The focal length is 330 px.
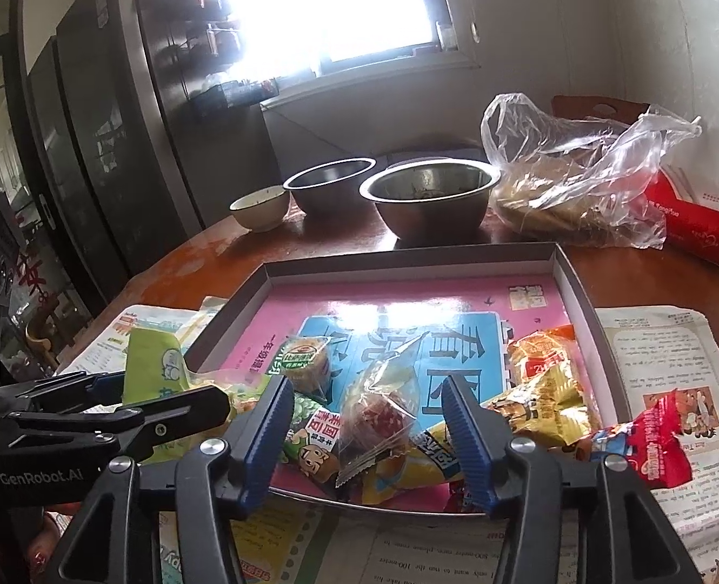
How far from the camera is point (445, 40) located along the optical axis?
977mm

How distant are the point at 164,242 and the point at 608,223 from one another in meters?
1.153

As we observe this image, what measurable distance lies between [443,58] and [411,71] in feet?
0.449

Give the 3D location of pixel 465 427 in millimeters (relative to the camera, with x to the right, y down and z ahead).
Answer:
(31, 40, 89)

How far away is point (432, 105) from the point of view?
1.117 metres

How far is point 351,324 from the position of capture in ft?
0.917

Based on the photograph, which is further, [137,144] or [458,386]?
[137,144]

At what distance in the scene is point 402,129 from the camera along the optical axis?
120.5 centimetres

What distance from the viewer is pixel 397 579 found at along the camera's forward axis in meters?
0.117

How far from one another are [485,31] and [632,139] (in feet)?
3.652

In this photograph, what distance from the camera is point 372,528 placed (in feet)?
0.474

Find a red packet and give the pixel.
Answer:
(644, 436)

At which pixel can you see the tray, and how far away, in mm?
(580, 289), 205 mm

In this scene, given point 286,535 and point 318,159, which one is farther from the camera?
point 318,159

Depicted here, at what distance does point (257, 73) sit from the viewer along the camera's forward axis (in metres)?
1.050

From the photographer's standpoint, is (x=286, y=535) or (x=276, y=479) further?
(x=276, y=479)

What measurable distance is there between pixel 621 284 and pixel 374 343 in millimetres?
245

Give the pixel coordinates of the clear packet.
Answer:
[379, 409]

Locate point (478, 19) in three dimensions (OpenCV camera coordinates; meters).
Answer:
(0.425, -1.003, 0.853)

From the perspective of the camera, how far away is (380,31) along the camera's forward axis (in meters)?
1.060
